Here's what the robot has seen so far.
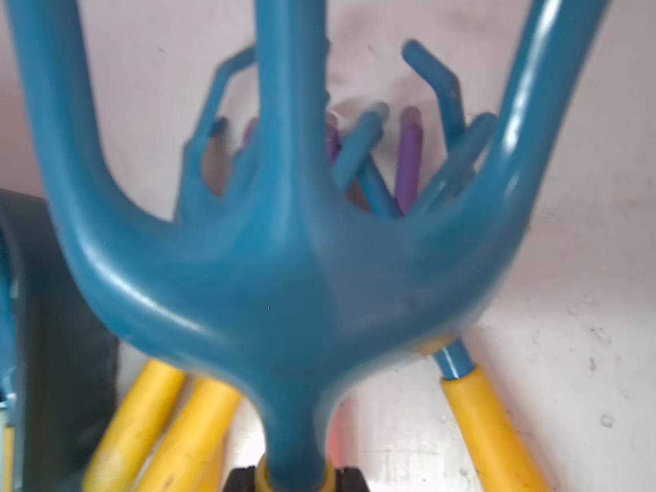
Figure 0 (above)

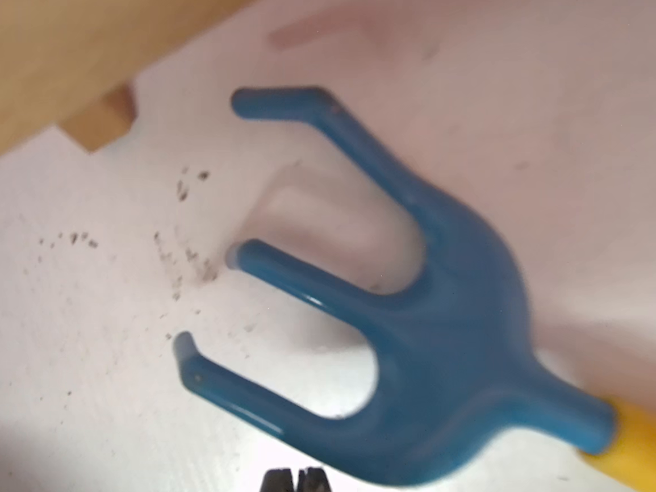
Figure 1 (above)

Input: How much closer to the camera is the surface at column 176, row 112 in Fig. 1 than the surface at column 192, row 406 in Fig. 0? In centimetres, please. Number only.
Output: 5.3
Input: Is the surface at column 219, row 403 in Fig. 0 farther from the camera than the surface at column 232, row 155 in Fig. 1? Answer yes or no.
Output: Yes
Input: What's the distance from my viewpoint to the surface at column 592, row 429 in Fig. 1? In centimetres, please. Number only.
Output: 9.1
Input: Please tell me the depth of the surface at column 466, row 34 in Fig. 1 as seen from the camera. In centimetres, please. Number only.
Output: 9.8
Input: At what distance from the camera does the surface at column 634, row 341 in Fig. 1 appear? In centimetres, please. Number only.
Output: 10.2
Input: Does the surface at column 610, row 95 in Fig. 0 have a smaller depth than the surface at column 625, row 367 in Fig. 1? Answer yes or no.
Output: No
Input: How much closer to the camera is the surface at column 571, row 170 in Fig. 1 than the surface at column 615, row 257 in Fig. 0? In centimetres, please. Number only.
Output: 5.4
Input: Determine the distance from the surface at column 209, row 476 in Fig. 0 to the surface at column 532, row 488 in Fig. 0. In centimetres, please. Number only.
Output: 14.1
